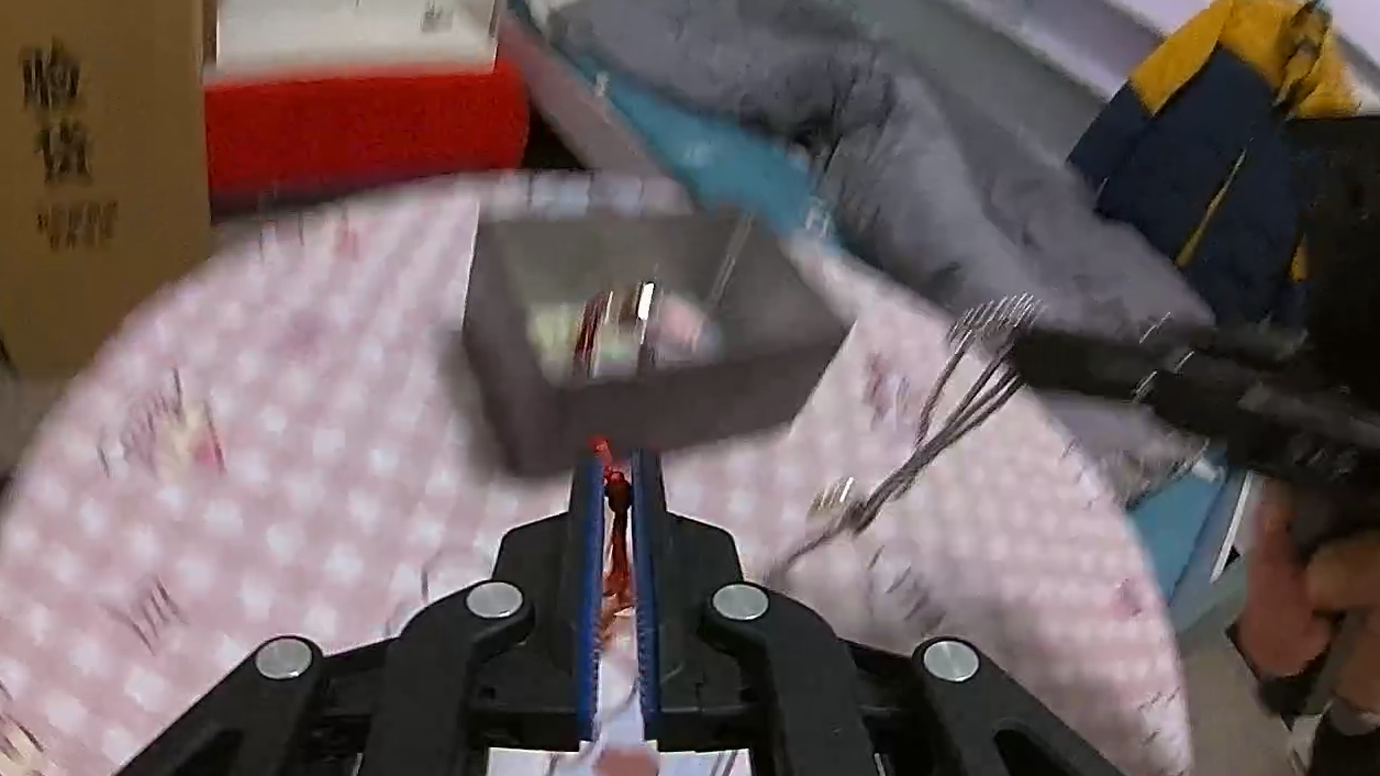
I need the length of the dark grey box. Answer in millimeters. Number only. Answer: 161
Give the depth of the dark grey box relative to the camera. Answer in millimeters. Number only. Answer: 316
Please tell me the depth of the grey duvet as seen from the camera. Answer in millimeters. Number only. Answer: 923
